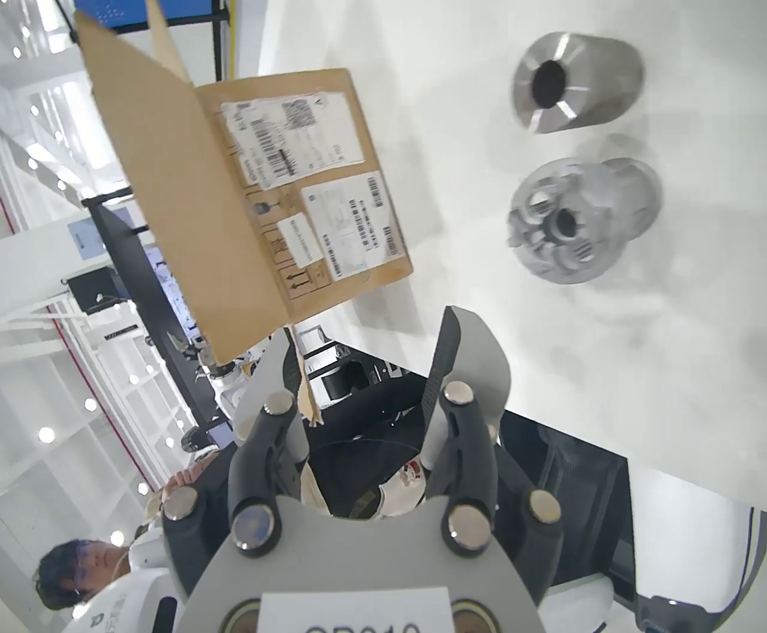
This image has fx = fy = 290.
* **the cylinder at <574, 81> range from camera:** 10.7 centimeters.
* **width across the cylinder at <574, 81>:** 3.8 centimeters.
